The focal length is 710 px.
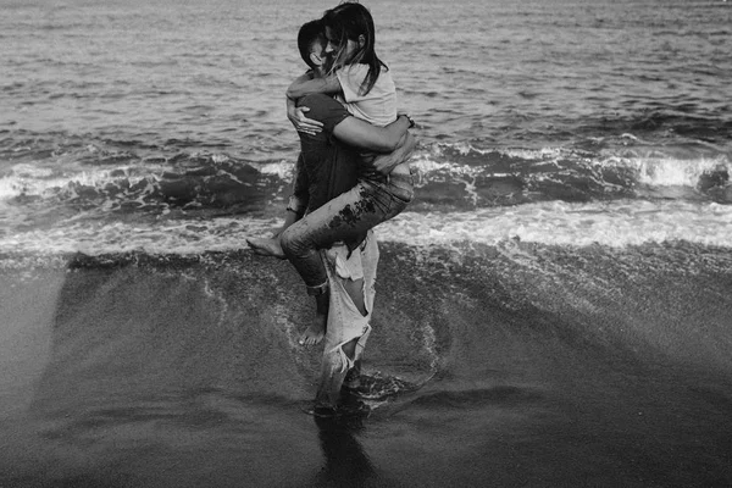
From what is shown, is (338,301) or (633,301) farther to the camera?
(633,301)

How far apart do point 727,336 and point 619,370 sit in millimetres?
1039

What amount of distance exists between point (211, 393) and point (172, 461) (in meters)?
0.72

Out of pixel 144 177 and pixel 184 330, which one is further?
pixel 144 177

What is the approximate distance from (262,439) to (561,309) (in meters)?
2.64

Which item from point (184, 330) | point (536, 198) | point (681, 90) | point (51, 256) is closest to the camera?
point (184, 330)

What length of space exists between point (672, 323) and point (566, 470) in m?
2.11

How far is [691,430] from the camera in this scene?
3840 millimetres

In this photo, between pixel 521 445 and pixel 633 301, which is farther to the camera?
pixel 633 301

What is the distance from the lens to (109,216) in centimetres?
786

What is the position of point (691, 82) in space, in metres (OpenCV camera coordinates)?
(7.46, -3.71, 16.41)

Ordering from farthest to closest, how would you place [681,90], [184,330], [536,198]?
[681,90] > [536,198] > [184,330]

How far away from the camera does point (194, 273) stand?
6117 mm

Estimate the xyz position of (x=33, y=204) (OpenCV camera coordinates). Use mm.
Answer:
(-3820, -456, 8211)

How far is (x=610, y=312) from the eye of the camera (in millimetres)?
5312

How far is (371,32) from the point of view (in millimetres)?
3334

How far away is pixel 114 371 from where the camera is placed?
177 inches

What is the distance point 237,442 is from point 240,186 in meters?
5.79

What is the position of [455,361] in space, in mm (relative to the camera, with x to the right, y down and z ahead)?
(581, 763, 4633)

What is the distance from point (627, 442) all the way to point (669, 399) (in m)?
0.60

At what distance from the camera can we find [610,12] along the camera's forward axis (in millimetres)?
36438

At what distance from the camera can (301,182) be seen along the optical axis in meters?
3.96

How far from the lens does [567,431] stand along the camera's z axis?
3.83 meters
